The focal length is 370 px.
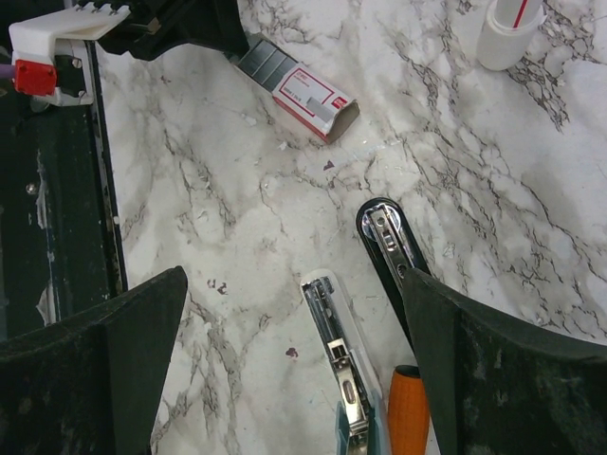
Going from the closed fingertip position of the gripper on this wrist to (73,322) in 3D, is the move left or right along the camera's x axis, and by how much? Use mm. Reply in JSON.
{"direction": "left", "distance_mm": 53}

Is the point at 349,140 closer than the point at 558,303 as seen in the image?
No

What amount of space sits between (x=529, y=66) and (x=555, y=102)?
0.035 meters

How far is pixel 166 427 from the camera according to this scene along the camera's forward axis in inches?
12.03

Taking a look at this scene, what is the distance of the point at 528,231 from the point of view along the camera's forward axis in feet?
0.847

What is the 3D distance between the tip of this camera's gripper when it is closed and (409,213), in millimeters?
161

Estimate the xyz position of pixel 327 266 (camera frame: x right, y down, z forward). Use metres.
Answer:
(0.017, 0.029, 0.293)

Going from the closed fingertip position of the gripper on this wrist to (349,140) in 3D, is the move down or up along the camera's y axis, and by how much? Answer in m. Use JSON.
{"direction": "up", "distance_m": 0.093}

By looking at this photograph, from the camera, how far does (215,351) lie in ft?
1.003

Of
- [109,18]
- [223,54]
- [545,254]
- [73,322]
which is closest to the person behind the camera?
[73,322]

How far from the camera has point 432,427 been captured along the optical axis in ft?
0.825

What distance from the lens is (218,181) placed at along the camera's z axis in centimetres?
33.4

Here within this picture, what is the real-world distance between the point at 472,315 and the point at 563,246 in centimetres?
20.7

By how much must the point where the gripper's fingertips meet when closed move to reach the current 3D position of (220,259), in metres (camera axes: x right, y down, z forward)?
(-0.068, 0.005, 0.170)

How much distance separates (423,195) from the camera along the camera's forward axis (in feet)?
0.927

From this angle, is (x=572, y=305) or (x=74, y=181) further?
(x=74, y=181)

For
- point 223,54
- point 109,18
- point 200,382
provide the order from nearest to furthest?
1. point 109,18
2. point 200,382
3. point 223,54

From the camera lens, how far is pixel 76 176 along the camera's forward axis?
15.02 inches

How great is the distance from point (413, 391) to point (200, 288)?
0.615 ft

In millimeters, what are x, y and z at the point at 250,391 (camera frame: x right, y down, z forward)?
(-44, 127, 292)

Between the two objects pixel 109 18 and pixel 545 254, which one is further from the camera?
pixel 545 254

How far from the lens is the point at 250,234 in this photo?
12.44 inches

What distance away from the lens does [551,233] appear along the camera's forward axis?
0.834 feet

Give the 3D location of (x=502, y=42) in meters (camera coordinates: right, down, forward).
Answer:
(0.131, -0.126, 0.246)

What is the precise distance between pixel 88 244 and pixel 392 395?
0.310 meters

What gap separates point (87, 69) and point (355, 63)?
204 mm

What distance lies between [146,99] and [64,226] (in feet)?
0.503
